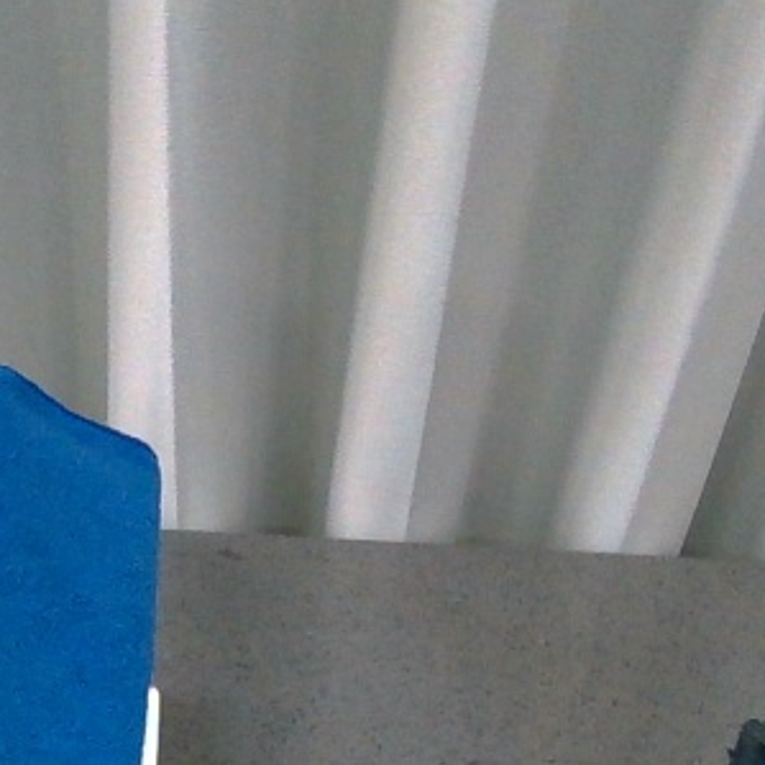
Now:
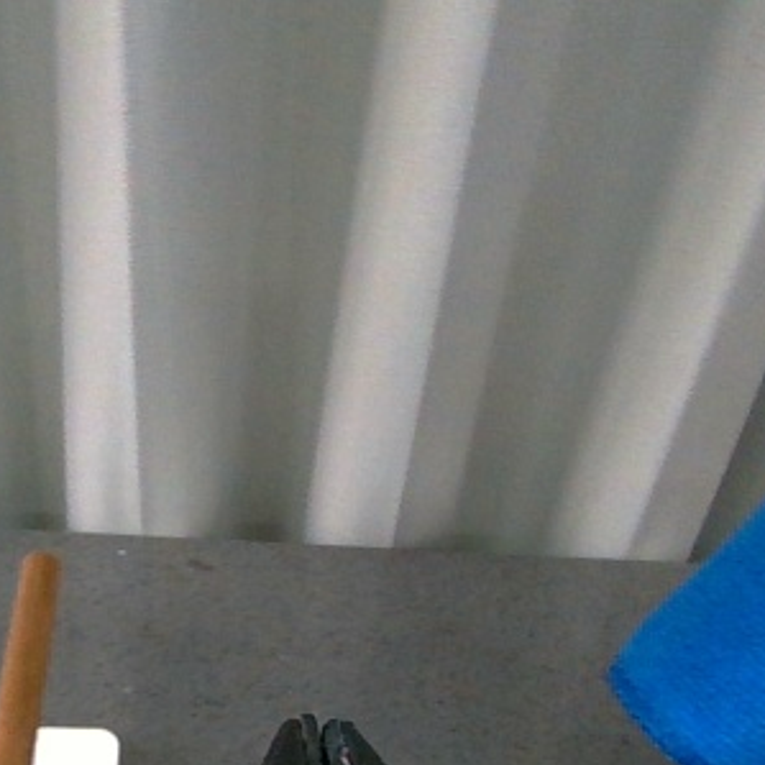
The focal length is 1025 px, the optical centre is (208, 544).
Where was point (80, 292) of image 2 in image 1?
[126, 307]
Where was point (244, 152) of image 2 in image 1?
[271, 183]
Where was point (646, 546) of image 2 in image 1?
[637, 540]
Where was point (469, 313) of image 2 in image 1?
[471, 325]
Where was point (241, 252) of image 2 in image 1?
[268, 271]
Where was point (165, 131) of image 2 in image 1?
[202, 164]
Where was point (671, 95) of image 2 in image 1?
[645, 132]
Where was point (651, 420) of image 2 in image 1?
[638, 422]
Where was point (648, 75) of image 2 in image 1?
[624, 114]
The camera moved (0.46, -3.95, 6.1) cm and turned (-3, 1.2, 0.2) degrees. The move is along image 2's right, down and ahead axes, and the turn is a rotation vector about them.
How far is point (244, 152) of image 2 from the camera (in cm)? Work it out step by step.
Match in image 1: (271, 183)
Lens distortion: small
With the camera's turn undone = (271, 183) rotated by (3, -1.2, -0.2) degrees = (249, 122)
Disparity in y = 122 - 152 = -30 px
Pixels from centre = 122 - 544 = -422 px
Depth = (focal length · move down - pixels from centre · move ahead) / disparity = (1025 · (-3.95) - (-422) · 6.1) / (-30) = (-4048.75 - (-2574.2)) / (-30) = -1474.55 / (-30) = 49.2 cm
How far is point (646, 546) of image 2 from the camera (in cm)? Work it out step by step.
Match in image 1: (637, 540)
Lens distortion: small
With the camera's turn undone = (637, 540) rotated by (3, -1.2, -0.2) degrees = (613, 485)
Disparity in y = 485 - 546 = -61 px
Pixels from centre = 485 - 544 = -59 px
Depth = (focal length · move down - pixels from centre · move ahead) / disparity = (1025 · (-3.95) - (-59) · 6.1) / (-61) = (-4048.75 - (-359.9)) / (-61) = -3688.85 / (-61) = 60.5 cm
